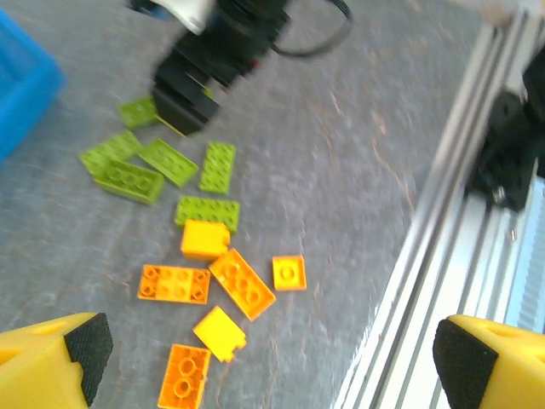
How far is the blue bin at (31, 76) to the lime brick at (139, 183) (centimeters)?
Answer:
They're about 16.6 centimeters apart.
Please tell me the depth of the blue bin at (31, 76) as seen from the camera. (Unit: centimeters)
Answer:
The camera is 36.1 centimeters from the blue bin at (31, 76).
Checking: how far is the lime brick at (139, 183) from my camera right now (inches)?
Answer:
Looks like 14.2 inches.
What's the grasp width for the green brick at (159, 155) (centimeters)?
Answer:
Somewhere near 3.1 centimeters.
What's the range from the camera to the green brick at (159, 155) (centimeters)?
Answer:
Close to 38.9 centimeters.
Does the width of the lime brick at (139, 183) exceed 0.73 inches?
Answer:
Yes.
